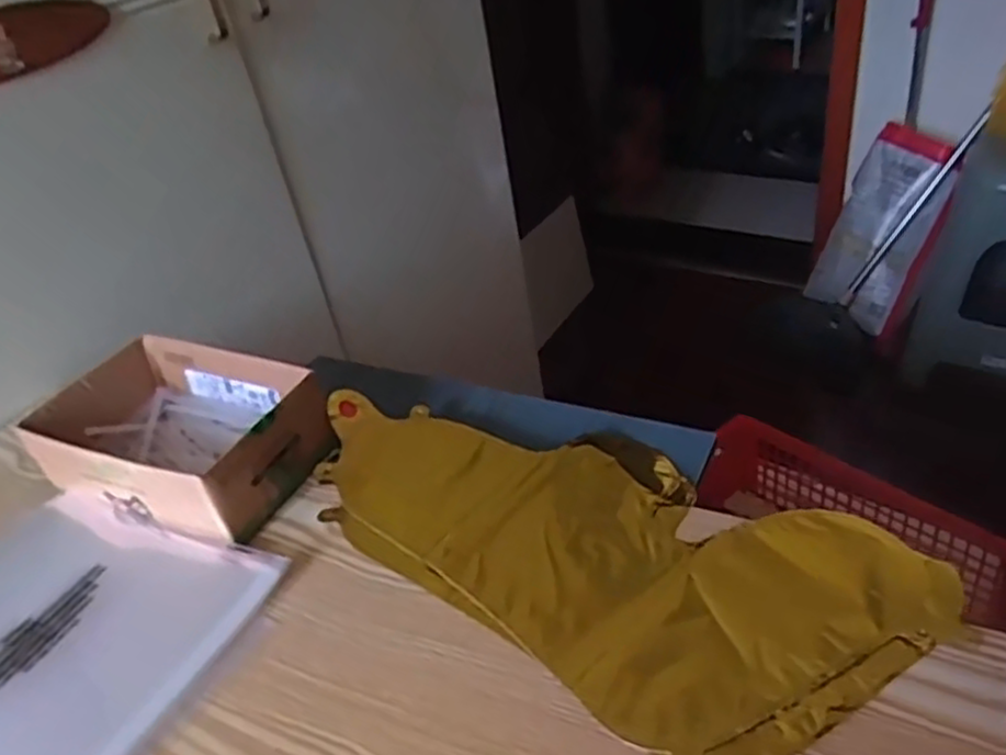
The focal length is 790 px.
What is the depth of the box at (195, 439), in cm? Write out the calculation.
Edges: (34, 410), (310, 474)
Actual size ≈ 21.3 cm
Size in pixels = sqrt((310 - 34)^2 + (474 - 410)^2) = 283 px
Depth = focal length * actual size / size in pixels = 790 * 21.3 / 283 = 59.5 cm
